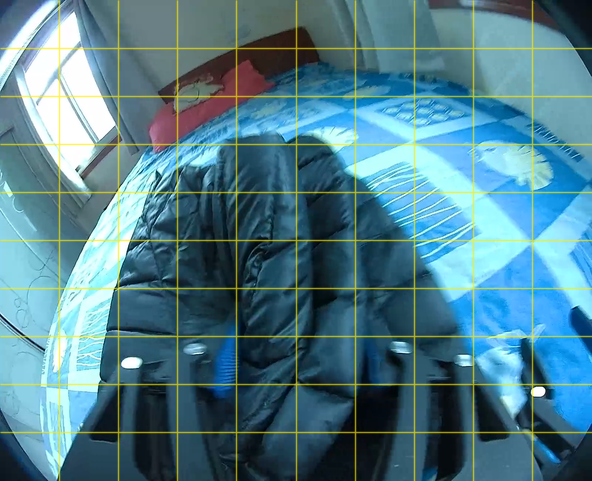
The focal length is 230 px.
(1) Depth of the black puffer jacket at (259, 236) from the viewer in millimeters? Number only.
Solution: 133
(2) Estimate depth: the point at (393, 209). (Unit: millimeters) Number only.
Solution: 219
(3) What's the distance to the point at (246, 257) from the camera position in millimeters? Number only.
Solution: 134
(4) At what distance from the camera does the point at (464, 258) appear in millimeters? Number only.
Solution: 159
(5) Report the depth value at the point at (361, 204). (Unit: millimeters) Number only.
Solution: 200
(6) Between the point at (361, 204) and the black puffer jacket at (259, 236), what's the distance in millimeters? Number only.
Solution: 110
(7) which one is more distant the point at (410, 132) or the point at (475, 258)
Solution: point at (410, 132)
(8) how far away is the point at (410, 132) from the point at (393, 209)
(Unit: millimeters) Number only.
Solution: 190
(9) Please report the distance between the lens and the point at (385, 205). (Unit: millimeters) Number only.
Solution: 227
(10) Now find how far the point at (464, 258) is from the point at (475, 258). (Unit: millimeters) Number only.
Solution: 11
